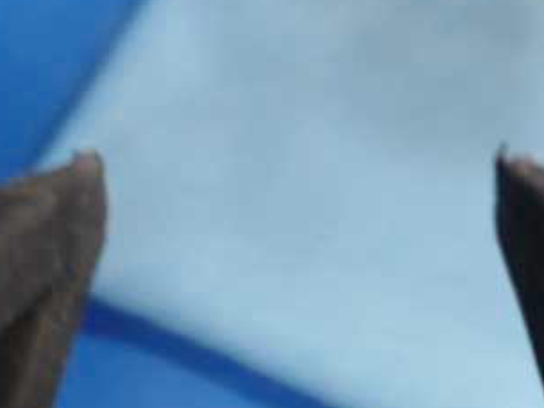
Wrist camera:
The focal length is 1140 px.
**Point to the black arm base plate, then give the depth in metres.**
can't see any black arm base plate

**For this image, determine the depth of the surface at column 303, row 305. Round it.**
0.28 m

